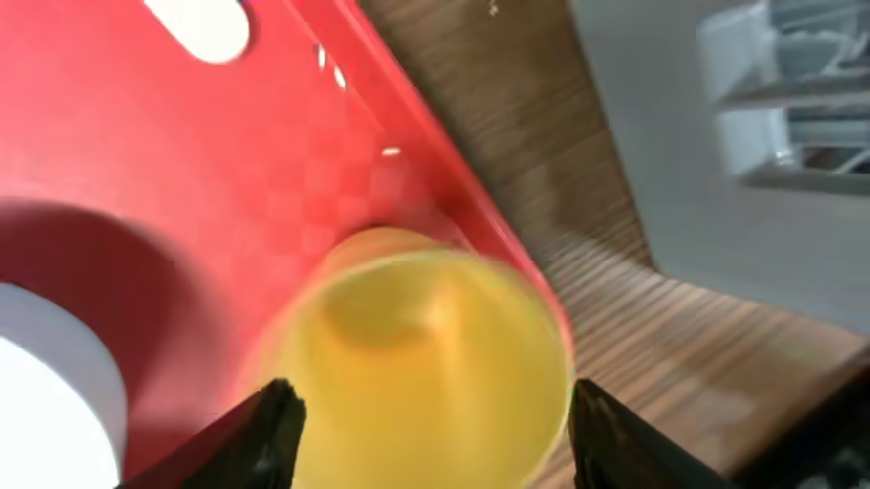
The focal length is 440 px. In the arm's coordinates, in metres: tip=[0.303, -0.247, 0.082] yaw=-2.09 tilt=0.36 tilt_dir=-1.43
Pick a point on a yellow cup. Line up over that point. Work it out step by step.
Yellow cup: at (418, 352)
Spot straight below the gripper: (376, 294)
Gap right in the image ≈ 0.012 m
Gap up in the image ≈ -0.019 m
Image right, in the arm's axes = (cos(yaw), sin(yaw)) = (cos(-2.09), sin(-2.09)) = (-0.496, -0.868)
Image up, in the arm's axes = (-sin(yaw), cos(yaw)) = (0.868, -0.496)
Move = gap right × image right + gap up × image up = 0.012 × (-0.496, -0.868) + (-0.019) × (0.868, -0.496) = (-0.022, -0.001) m
New position = tip + move = (0.303, -0.247) + (-0.022, -0.001) = (0.281, -0.248) m
Length of the move = √((-0.022)² + (-0.001)²) = 0.022 m
Lined up before the move (within 0.02 m)? 0.022 ≥ 0.02, so no
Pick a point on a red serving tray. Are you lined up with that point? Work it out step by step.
Red serving tray: at (195, 170)
Spot straight below the gripper: (376, 294)
Gap right in the image ≈ -0.059 m
Gap up in the image ≈ 0.045 m
Image right, in the arm's axes = (cos(yaw), sin(yaw)) = (cos(-2.09), sin(-2.09)) = (-0.496, -0.868)
Image up, in the arm's axes = (-sin(yaw), cos(yaw)) = (0.868, -0.496)
Move = gap right × image right + gap up × image up = -0.059 × (-0.496, -0.868) + 0.045 × (0.868, -0.496) = (0.068, 0.029) m
New position = tip + move = (0.303, -0.247) + (0.068, 0.029) = (0.371, -0.218) m
Length of the move = √(0.068² + 0.029²) = 0.074 m
Lined up (within 0.02 m)? 0.074 ≥ 0.02, so no
